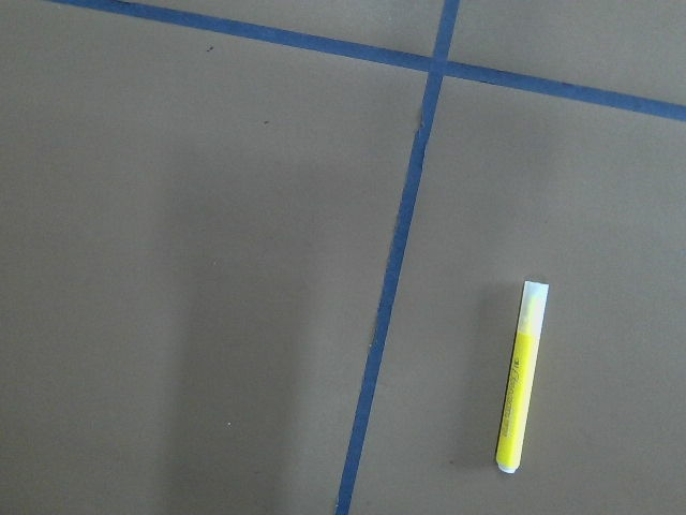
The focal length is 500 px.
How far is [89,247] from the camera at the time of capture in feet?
1.182

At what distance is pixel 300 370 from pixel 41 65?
289 millimetres

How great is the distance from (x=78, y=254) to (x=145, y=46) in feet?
0.516

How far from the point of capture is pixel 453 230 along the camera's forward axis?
0.347 meters

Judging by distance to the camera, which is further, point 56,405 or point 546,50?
point 56,405

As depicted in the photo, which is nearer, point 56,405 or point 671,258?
point 671,258

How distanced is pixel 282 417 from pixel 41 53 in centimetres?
31.6

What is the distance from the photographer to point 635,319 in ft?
1.124

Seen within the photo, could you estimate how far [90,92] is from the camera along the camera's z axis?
356 mm

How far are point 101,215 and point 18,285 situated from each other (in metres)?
0.082

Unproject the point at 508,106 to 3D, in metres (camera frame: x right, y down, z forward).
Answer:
(0.113, -0.103, 0.341)

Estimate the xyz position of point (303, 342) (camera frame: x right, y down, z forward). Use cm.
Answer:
(-2.9, 6.2, 35.5)

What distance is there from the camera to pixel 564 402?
347 millimetres

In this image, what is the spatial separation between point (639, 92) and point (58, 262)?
427 millimetres

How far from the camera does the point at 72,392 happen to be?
0.365 meters

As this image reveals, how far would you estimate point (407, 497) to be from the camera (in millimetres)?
356

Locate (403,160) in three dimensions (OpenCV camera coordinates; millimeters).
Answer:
(41, -67, 346)

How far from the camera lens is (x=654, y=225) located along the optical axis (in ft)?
1.114

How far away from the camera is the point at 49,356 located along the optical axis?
14.37 inches

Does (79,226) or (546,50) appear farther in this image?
(79,226)

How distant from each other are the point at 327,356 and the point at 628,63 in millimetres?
289
